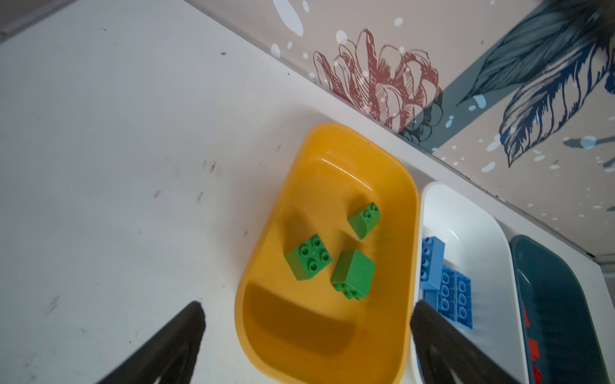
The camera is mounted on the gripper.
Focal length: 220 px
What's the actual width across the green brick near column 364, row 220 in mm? about 29mm
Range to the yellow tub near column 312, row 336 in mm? about 228mm
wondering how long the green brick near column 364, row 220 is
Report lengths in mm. about 42mm
